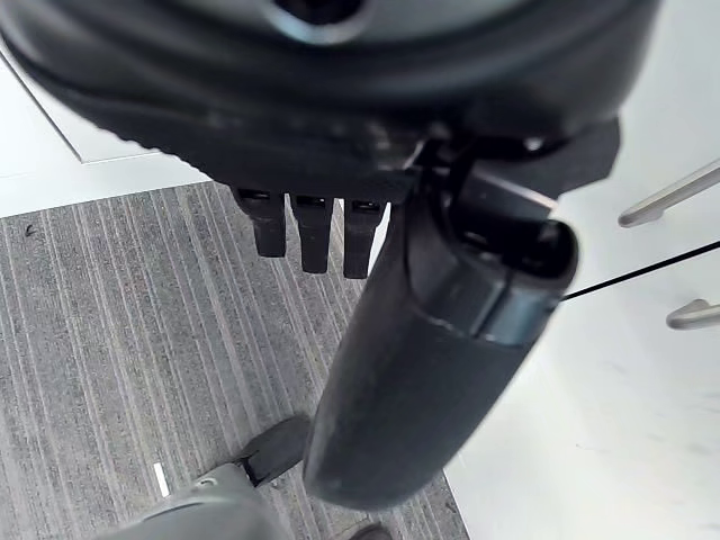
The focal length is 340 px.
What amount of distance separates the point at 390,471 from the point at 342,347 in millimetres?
28

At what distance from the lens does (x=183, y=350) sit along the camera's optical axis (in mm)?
563

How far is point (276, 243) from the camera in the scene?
0.527 feet

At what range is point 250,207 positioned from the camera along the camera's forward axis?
0.386ft

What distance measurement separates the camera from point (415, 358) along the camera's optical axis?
0.179ft

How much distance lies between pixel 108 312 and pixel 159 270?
3.83 inches

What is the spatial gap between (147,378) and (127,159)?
1.160ft

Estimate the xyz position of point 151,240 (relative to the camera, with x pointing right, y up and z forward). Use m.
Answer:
(-0.392, 0.075, 0.594)

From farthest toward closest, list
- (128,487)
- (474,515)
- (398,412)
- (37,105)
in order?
(474,515) > (128,487) > (37,105) > (398,412)

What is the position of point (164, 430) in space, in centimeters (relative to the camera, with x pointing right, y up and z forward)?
(-32.9, -22.8, 53.0)

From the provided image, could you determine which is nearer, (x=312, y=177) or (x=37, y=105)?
(x=312, y=177)

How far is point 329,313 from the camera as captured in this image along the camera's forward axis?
632 millimetres

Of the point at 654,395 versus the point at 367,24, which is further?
the point at 654,395

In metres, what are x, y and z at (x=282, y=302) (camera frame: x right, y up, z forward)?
(-0.170, -0.034, 0.620)

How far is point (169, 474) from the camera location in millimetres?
518

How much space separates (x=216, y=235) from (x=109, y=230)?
16.8 cm

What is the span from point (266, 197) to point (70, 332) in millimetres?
625

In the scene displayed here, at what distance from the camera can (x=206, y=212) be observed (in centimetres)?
63.1

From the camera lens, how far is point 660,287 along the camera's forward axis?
0.674 feet

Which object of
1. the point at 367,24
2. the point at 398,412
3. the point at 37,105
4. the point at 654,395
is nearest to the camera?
the point at 367,24

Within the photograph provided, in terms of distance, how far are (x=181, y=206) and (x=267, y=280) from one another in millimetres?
206

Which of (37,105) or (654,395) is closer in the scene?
(654,395)

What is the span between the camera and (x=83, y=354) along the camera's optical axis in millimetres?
528
